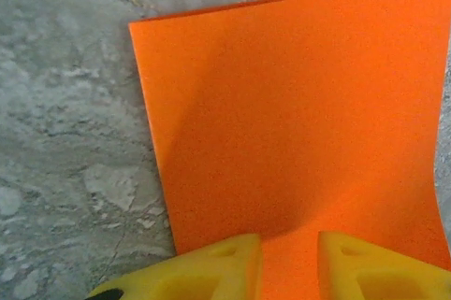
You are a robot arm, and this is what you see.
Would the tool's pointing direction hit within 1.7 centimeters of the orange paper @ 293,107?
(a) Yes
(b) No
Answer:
(b)
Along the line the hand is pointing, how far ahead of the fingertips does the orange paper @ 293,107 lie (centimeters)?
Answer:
0.8 centimeters
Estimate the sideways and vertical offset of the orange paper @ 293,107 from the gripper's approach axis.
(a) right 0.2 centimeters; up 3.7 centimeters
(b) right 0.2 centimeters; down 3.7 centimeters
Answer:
(a)
